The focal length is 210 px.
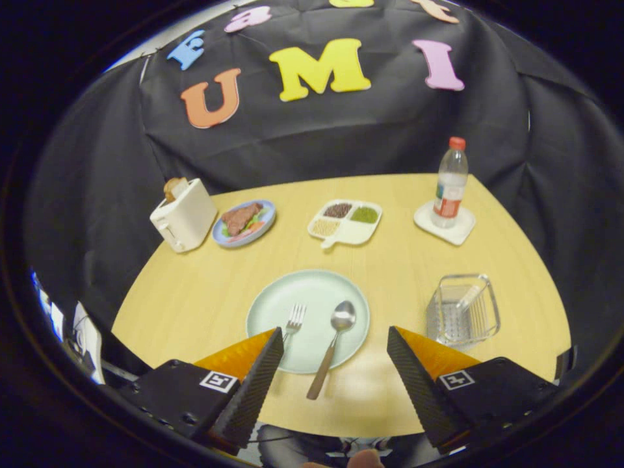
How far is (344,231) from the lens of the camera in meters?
0.464

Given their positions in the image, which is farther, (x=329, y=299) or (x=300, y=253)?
(x=300, y=253)

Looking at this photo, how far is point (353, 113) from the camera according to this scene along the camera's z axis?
0.653 meters

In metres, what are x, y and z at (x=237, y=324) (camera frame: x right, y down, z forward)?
(-0.141, 0.185, 0.330)

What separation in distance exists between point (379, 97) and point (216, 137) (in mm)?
683

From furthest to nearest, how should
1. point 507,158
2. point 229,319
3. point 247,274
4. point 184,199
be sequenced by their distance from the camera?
point 507,158
point 184,199
point 247,274
point 229,319

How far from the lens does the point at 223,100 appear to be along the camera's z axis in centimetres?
62.0

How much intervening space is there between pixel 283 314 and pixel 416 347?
266mm

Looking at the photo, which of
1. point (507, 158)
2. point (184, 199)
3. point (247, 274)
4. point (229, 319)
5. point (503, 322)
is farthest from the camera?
point (507, 158)

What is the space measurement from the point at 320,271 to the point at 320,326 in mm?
112

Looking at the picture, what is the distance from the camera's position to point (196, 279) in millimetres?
452

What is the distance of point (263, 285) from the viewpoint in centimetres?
39.9

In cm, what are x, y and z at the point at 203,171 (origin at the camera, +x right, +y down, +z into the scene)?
(-51.8, -33.4, 84.7)

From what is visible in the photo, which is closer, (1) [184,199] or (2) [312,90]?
(1) [184,199]

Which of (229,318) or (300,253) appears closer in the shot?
(229,318)

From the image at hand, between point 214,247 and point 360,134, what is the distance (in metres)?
0.682

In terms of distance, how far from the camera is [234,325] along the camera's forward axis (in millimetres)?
330

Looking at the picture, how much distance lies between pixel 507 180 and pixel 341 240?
0.945 meters

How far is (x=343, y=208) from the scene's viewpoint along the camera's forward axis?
1.781 feet

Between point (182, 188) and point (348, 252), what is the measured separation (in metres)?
0.497

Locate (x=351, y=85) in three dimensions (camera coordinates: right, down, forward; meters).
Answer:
(0.117, -0.635, 0.573)

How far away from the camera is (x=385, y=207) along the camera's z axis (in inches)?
21.14

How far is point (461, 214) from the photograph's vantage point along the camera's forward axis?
0.425 m
